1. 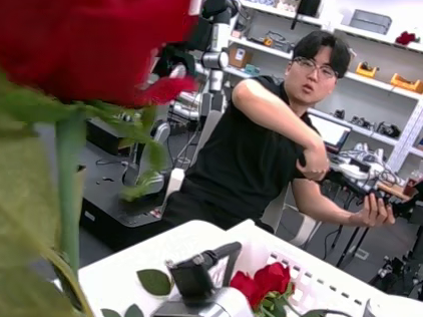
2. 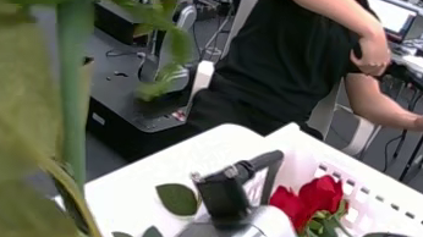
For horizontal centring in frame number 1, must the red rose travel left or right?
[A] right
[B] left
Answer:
B
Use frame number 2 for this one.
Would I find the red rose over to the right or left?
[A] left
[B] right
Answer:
B
